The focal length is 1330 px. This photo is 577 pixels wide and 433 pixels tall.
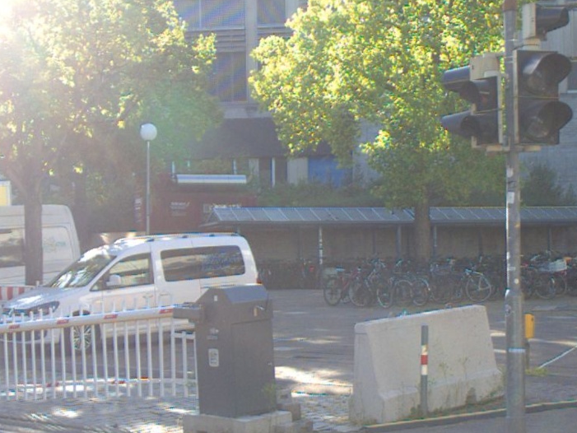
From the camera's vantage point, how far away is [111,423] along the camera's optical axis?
48.1 ft

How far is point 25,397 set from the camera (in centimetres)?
1645

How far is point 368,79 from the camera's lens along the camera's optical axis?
36689mm

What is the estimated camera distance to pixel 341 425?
1340 cm

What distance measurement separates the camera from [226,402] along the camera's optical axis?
1288 cm

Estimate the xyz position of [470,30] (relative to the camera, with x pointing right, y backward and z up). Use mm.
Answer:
(5014, -36579, 4857)

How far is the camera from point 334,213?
4849 centimetres

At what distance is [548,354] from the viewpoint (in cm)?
1893

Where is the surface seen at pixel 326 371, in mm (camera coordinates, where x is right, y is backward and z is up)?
(510, -17850, -1995)

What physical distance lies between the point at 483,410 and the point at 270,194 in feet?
148

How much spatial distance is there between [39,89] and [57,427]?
11696 millimetres

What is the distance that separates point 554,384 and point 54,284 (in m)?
11.3

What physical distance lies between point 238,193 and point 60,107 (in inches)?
1026

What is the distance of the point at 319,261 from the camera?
50.5 m

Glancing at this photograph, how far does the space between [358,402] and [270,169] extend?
4588cm

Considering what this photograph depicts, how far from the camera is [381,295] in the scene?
32.4 metres

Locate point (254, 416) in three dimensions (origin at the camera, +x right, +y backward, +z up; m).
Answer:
(-0.33, -12.72, -1.83)
